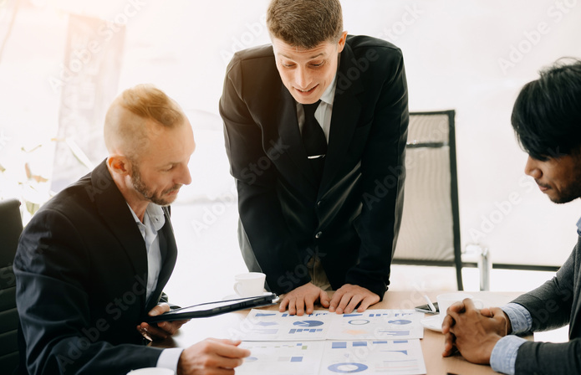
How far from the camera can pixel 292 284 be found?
1.75 metres

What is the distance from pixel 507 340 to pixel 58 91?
3.17 metres

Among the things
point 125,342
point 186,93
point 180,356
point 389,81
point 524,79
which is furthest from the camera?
point 186,93

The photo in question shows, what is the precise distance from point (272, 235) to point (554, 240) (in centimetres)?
183

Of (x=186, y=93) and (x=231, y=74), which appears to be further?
(x=186, y=93)

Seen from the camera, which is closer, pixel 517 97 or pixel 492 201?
pixel 517 97

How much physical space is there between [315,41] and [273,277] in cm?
68

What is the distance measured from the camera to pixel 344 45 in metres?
1.89

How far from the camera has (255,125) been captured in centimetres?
195

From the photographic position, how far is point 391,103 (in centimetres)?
190

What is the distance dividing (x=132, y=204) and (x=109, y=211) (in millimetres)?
114

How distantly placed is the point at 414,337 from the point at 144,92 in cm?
86

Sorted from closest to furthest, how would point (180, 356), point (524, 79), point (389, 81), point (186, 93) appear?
point (180, 356) → point (389, 81) → point (524, 79) → point (186, 93)

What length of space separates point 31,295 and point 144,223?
1.29 feet

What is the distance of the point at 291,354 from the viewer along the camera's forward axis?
1314mm

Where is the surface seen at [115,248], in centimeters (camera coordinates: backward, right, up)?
(-144, -39, -14)

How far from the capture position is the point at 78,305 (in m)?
1.31

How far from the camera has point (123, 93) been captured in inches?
60.5

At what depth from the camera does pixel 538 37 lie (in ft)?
9.97

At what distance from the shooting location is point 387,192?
185cm

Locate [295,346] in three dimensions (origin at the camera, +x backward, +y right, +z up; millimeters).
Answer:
(-1365, 11, -342)

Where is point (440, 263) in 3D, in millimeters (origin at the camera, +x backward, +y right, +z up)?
(-2266, 547, -274)
